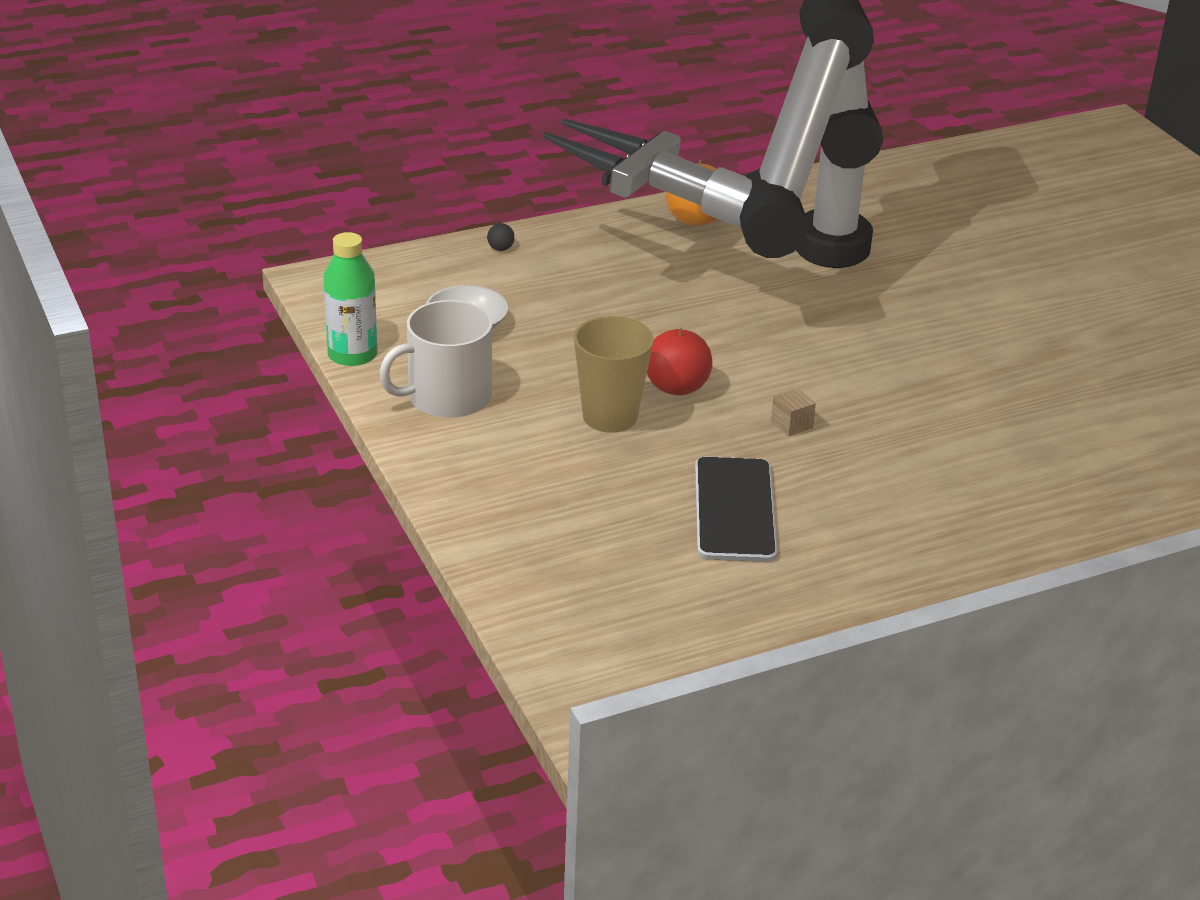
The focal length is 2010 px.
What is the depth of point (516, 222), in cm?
240.1
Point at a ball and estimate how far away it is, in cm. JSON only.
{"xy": [500, 237], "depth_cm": 232.5}
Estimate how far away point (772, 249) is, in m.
2.128
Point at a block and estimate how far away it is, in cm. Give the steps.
Location: (793, 412)
Opposite edges: (771, 419), (815, 404)
Span in pixels = √((815 - 771)² + (419 - 404)²) = 46 px
Actual span ≈ 4.8 cm
Depth = focal length · actual span / span in pixels = 2010 · 4.8 / 46 = 209.7 cm
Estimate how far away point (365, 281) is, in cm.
209.2
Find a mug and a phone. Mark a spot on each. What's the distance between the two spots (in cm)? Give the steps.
Mug: at (445, 359), depth ≈ 203.0 cm
Phone: at (735, 509), depth ≈ 195.0 cm
Difference across the image ≈ 32.4 cm
Depth difference = 203.0 - 195.0 = 8.0 cm
Distance = √(difference across the image² + depth difference²) = √(32.4² + 8.0²) = 33.4 cm
